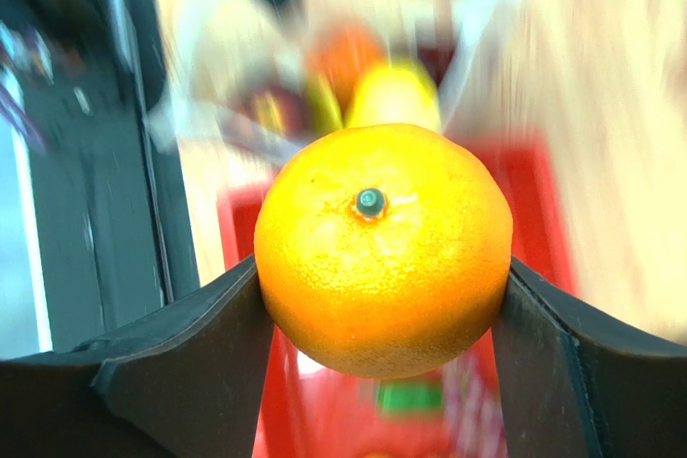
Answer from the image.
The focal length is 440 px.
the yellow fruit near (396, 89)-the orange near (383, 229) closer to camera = The orange.
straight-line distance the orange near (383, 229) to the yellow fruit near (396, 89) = 9in.
